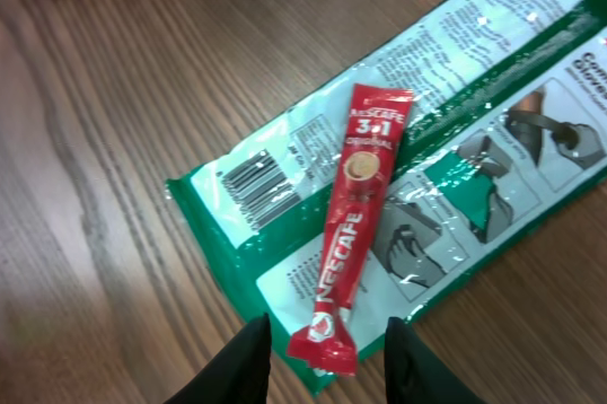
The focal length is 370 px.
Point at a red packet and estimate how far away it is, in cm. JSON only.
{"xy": [322, 345], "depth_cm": 16.6}
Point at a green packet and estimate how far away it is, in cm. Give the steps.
Position in the image: (547, 78)
Edge pixels: (378, 49), (513, 242)
Apparent size = sqrt((513 - 378)^2 + (242 - 49)^2) = 236 px
True size ≈ 13.0 cm
Depth = focal length * true size / apparent size = 370 * 13.0 / 236 = 20.4 cm
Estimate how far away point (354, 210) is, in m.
0.181
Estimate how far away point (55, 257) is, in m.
0.219
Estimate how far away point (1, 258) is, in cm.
22.3
